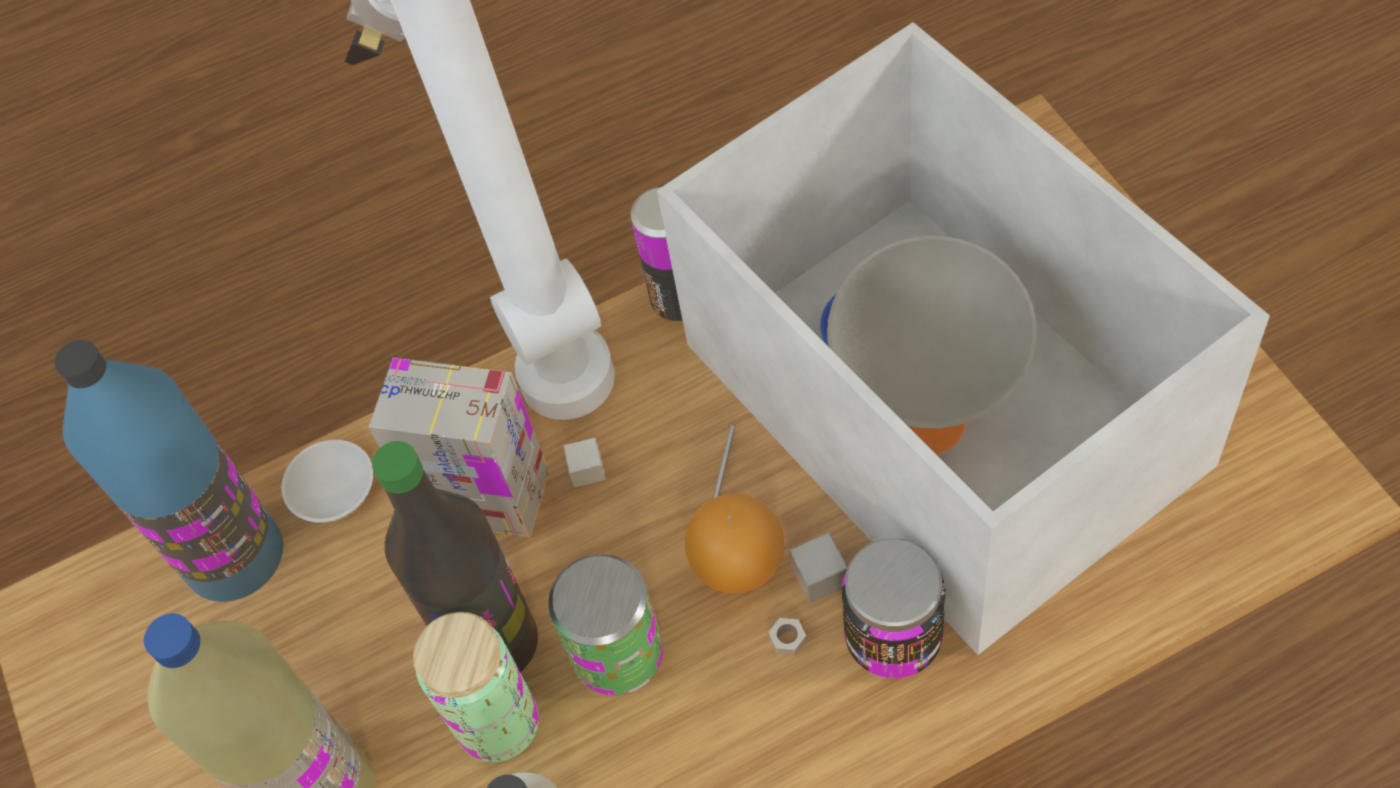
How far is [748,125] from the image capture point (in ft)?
8.364

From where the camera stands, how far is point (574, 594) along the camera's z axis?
47.52 inches

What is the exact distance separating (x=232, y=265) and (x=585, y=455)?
133.0 centimetres

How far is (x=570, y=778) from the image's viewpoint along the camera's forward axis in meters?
1.248

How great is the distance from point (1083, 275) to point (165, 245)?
169.0 centimetres

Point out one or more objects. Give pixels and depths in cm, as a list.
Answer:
- bottle (167, 473): 118.9 cm
- hex key (724, 461): 137.4 cm

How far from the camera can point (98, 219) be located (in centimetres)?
258.7

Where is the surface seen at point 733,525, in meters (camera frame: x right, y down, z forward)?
(0.026, 0.102, 1.264)

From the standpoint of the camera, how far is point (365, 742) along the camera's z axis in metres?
1.280

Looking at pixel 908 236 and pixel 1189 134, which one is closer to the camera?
pixel 908 236

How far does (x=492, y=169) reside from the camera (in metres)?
1.184

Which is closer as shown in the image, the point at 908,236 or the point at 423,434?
the point at 423,434

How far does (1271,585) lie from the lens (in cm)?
127.1

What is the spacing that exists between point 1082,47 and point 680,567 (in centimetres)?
154.0

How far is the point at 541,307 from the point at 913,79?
36.5cm

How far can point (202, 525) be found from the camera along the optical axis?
1.255m

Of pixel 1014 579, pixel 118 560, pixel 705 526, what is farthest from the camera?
pixel 118 560

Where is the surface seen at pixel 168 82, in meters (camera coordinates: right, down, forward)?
(-0.893, -0.523, 2.729)
